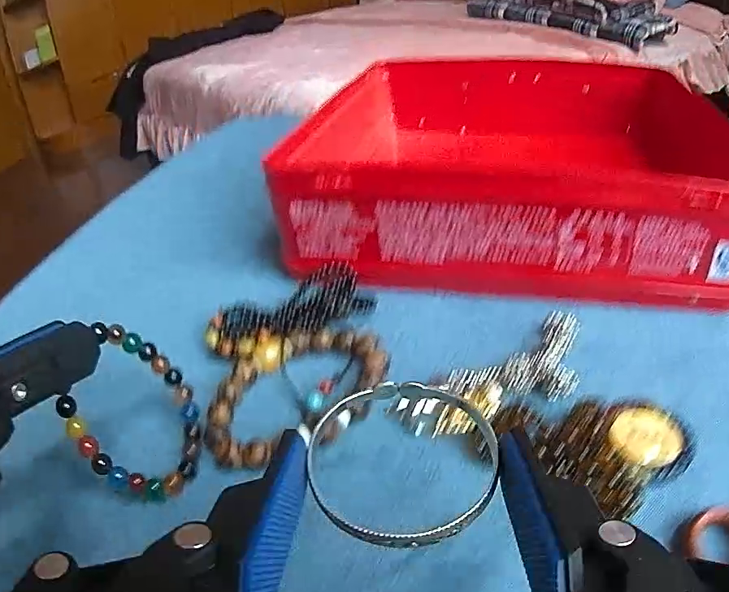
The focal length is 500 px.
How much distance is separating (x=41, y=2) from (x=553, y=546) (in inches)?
133.27

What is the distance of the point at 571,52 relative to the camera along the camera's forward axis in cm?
95.8

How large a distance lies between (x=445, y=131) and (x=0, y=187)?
3.216 m

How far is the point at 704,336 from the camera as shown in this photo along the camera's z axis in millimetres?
188

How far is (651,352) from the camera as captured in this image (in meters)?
0.188

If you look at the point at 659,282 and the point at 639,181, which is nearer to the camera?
the point at 639,181

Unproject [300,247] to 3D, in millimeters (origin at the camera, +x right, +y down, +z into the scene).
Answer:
(-32, -24, 247)

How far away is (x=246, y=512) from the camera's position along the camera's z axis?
81 mm

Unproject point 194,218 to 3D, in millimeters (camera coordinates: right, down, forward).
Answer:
(-124, -57, 348)

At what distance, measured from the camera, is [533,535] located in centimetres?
7.7

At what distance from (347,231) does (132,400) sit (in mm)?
129

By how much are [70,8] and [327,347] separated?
3.118 m

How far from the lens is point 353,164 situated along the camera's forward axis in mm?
211

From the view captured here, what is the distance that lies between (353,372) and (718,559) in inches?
6.22

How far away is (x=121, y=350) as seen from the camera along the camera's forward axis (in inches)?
9.45

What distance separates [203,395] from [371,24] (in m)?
1.514

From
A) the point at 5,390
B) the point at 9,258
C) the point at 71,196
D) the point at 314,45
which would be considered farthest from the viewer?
the point at 71,196

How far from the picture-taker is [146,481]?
171mm

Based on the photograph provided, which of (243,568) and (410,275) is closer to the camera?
(243,568)

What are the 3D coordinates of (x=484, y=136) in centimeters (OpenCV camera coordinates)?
(9.9, -13.5, 39.6)

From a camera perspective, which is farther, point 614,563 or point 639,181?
point 639,181

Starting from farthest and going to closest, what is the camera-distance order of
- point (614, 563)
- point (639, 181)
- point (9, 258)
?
point (9, 258) > point (639, 181) > point (614, 563)

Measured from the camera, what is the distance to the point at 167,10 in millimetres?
2559
